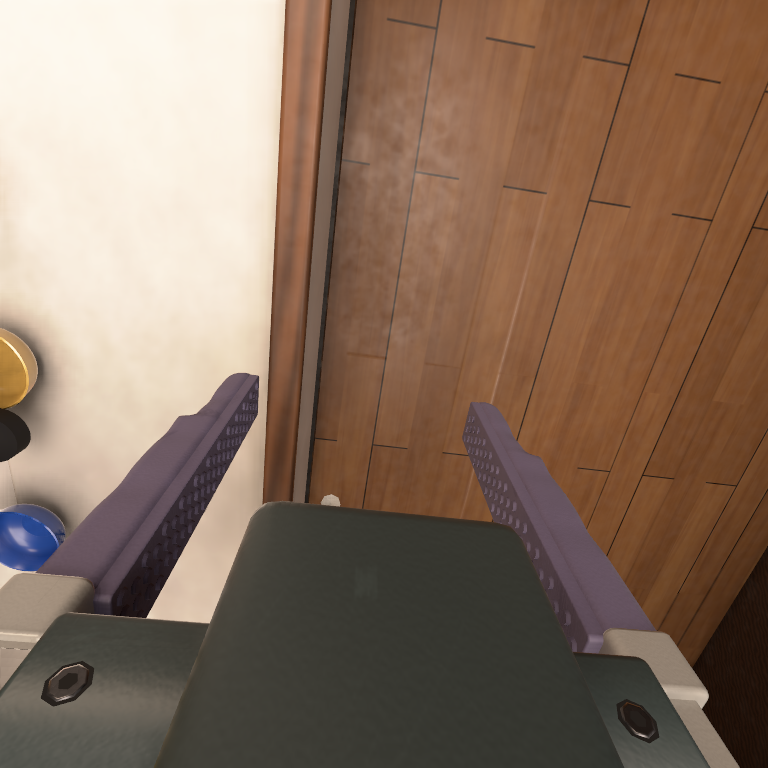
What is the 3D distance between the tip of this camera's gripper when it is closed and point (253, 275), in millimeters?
316

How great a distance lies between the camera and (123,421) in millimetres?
492

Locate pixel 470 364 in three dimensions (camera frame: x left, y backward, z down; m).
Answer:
(-0.292, -1.454, -0.066)

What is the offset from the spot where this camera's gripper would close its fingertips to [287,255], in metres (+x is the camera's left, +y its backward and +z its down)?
(0.084, -0.239, -0.131)

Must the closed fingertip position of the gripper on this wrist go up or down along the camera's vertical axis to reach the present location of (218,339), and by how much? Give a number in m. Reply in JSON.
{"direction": "up", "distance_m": 0.057}

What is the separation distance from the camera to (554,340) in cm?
142.9

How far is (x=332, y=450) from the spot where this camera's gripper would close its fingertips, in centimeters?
143.2

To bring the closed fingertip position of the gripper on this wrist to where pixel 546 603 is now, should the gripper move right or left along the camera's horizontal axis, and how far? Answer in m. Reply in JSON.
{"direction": "right", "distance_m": 0.023}

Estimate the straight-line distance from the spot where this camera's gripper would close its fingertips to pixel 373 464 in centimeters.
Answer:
145.8

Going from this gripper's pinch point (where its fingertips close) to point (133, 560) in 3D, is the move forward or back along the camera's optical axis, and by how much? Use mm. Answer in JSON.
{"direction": "back", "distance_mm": 91}

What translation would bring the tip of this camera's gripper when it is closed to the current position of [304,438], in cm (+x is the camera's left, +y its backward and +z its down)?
(22.5, -109.2, 15.0)

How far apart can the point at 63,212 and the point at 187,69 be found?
0.18 metres

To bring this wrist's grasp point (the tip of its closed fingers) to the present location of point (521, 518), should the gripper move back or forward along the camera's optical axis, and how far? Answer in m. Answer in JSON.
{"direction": "back", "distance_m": 0.059}

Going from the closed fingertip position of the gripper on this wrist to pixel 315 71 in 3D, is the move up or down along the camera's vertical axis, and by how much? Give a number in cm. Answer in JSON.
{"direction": "up", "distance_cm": 26.5}

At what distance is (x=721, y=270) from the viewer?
1354 millimetres

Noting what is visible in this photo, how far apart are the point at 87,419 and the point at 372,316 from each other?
976mm

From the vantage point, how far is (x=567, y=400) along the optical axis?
151.5cm

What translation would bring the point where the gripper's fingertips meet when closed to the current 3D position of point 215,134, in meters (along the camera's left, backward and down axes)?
(0.143, -0.217, -0.232)

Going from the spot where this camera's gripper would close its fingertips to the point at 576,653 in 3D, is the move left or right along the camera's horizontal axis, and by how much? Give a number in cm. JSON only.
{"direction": "right", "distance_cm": 3.5}

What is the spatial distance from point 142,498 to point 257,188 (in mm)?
381
